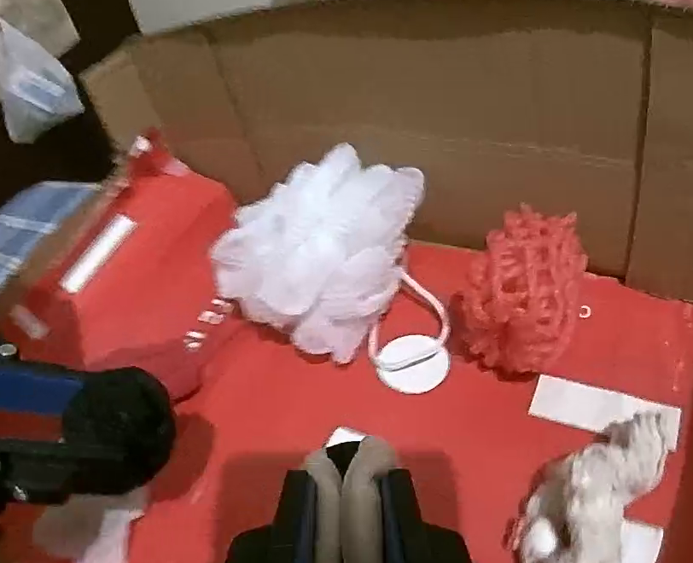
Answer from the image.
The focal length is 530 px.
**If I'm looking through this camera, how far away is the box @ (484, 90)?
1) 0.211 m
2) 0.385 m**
1

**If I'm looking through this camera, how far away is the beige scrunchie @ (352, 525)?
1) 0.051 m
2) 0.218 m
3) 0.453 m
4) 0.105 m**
4

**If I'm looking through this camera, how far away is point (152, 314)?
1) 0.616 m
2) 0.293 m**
2

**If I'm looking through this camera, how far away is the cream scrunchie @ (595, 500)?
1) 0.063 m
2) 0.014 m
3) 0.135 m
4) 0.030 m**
3

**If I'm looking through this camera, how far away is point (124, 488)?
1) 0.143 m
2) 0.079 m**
1

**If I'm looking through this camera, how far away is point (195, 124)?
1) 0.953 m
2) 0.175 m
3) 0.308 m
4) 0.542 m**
3

